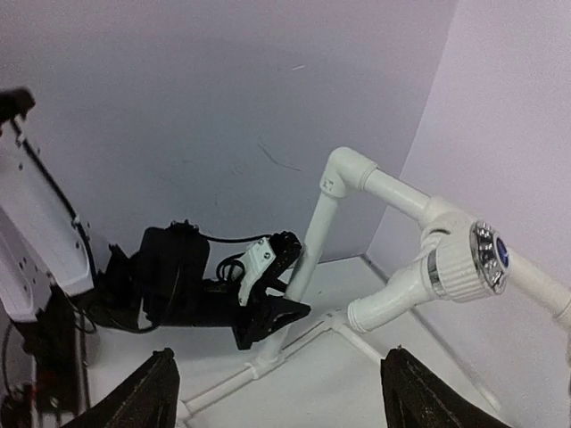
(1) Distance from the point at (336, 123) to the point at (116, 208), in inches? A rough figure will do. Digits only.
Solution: 18
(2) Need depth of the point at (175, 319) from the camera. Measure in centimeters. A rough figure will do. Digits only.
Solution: 30
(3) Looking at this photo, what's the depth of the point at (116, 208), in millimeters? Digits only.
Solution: 497
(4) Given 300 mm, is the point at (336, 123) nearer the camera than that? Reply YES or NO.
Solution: NO
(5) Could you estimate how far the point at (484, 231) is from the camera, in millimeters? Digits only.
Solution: 191
